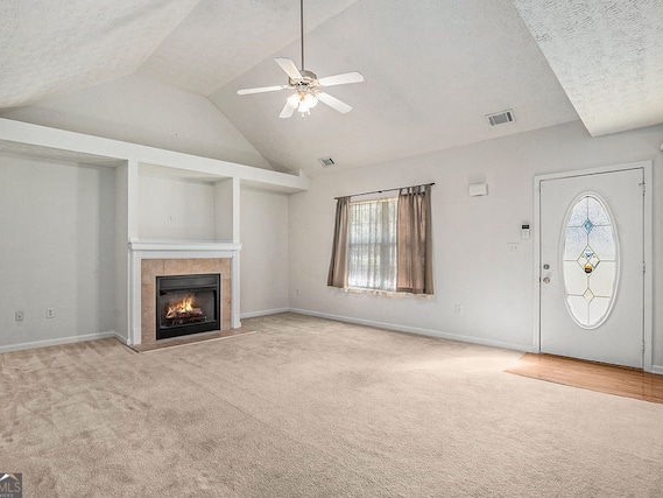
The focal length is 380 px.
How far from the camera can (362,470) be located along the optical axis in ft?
7.10

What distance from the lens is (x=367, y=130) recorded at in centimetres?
555

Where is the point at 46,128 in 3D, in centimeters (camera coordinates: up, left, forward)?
(141, 335, 435)

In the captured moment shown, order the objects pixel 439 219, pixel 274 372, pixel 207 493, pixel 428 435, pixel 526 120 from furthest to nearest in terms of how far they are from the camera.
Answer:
1. pixel 439 219
2. pixel 526 120
3. pixel 274 372
4. pixel 428 435
5. pixel 207 493

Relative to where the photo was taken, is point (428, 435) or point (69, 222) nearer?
point (428, 435)

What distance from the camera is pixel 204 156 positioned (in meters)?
6.27

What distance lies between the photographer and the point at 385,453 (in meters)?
2.35

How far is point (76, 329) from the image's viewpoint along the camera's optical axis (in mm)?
5085

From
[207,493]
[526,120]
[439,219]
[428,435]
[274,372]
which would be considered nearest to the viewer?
[207,493]

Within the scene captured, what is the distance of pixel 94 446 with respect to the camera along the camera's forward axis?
237cm

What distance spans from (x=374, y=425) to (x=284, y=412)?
696 mm

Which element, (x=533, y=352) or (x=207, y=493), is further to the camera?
(x=533, y=352)

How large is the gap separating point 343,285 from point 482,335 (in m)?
2.42

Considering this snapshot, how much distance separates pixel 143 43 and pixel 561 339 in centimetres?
581

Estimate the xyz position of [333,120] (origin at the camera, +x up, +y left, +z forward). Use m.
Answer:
(1.90, -0.03, 5.63)

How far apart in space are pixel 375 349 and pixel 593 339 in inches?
95.8

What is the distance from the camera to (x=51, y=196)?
193 inches

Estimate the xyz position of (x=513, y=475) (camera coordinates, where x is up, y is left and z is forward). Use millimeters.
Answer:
(-1255, -1007, 2143)

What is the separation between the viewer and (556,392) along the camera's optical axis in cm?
342

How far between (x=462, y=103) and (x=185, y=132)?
417cm

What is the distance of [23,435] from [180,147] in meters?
4.55

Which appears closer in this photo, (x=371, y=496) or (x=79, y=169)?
(x=371, y=496)

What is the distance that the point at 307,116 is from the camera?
5714mm
